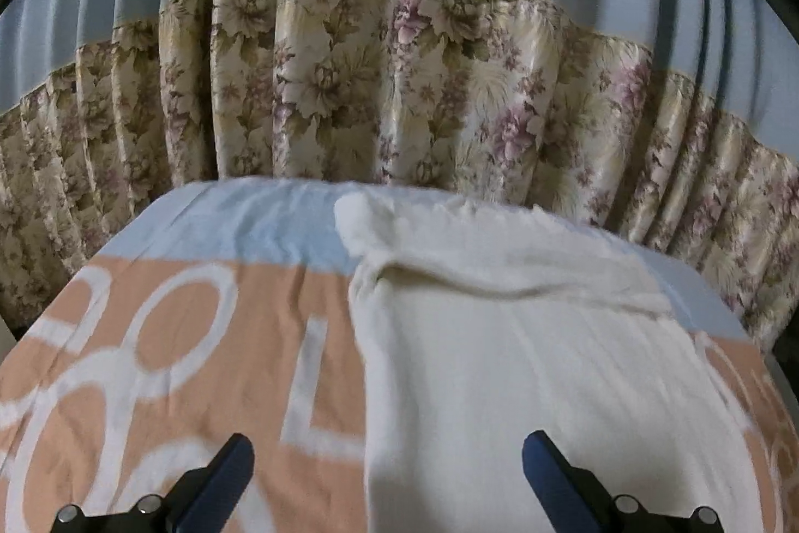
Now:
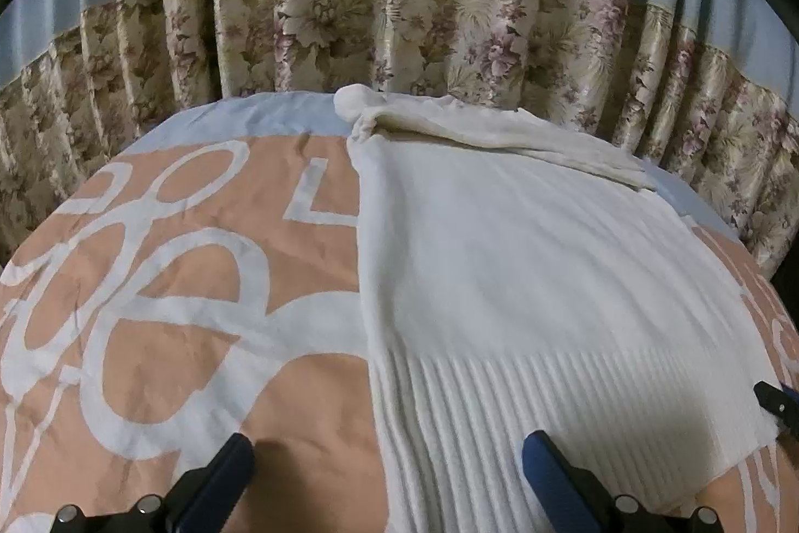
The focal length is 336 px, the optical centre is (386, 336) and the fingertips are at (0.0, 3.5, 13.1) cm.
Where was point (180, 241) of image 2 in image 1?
[168, 453]
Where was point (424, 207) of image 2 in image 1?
[435, 410]
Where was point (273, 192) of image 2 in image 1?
[265, 386]
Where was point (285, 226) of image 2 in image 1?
[283, 454]
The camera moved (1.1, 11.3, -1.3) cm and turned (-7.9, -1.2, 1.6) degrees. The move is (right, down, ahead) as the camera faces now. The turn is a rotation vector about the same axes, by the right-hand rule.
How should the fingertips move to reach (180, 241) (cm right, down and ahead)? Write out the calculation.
Same point in image 1: (168, 453)
Lens distortion: too large to triangulate
Depth by eye: about 18.6 cm
Right of the camera: about -13.6 cm
Down from the camera: about -6.3 cm
From the fingertips = (right, down, depth) - fingertips = (-13.6, -6.3, 18.6) - (0.0, 3.5, 13.1) = (-13.6, -9.8, 5.5) cm
Is that point where the fingertips would close? no
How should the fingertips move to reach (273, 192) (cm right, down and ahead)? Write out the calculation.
Same point in image 1: (265, 386)
Lens distortion: too large to triangulate
Depth by eye: about 22.4 cm
Right of the camera: about -8.4 cm
Down from the camera: about -10.7 cm
From the fingertips = (right, down, depth) - fingertips = (-8.4, -10.7, 22.4) - (0.0, 3.5, 13.1) = (-8.4, -14.2, 9.3) cm
Is that point where the fingertips would close? no
